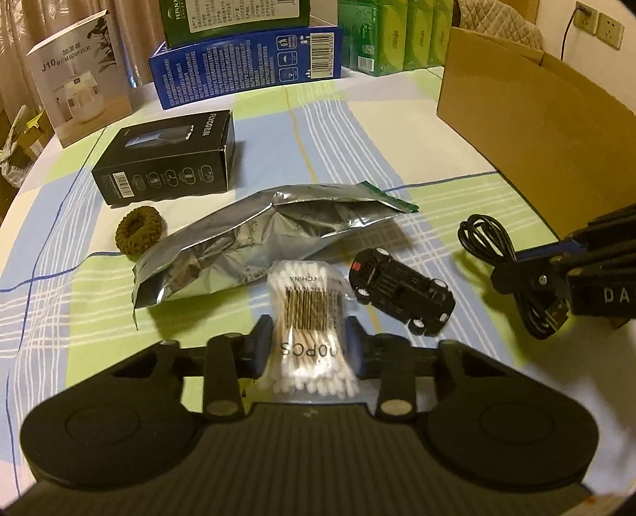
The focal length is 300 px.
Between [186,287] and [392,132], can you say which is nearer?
[186,287]

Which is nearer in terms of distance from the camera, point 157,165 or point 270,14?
point 157,165

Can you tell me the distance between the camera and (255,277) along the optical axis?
0.606 ft

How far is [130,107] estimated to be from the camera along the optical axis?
1.183 ft

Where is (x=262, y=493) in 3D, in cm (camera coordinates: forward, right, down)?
(3.7, -0.8, 4.0)

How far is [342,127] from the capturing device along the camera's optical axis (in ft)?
1.021

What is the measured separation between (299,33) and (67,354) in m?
0.451

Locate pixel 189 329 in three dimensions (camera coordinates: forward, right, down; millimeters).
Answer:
(170, -76, 48)

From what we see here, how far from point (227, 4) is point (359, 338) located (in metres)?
0.413

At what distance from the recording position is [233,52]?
0.333 m

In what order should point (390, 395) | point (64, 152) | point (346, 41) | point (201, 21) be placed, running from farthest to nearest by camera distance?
point (346, 41), point (64, 152), point (201, 21), point (390, 395)

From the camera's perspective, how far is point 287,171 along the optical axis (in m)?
0.261

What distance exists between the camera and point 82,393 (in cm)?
5.2

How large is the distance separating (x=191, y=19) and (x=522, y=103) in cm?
39.8

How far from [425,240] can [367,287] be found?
0.229ft

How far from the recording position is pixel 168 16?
260mm

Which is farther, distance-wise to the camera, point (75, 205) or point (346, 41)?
point (346, 41)

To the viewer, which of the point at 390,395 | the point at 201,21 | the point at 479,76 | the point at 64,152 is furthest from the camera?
the point at 64,152

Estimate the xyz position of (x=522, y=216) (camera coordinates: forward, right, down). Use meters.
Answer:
(0.229, 0.200, -0.034)

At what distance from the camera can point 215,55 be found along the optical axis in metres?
0.328

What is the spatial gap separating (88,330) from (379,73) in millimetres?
516

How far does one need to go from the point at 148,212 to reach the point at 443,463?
9.53 inches

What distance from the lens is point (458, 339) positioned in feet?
0.536
